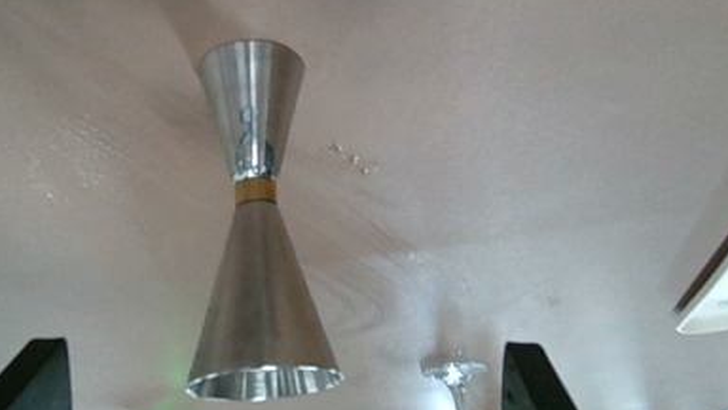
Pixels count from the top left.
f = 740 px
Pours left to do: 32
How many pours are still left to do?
32 pours
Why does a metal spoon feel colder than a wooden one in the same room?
Metal conducts heat away from your hand faster than wood does.
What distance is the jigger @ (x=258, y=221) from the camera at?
Approximately 9.5 inches.
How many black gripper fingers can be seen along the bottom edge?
Two black gripper fingers are visible.
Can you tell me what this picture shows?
A silver, hourglass-shaped jigger with a golden-brown band is on a pale, shiny surface, with a clear glass-like item and a white object with a brown edge partly in view and two black gripper fingers at the bottom.
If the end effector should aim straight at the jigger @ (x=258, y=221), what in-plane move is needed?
Translate 0.5 inches to the left and 0.7 inches up.
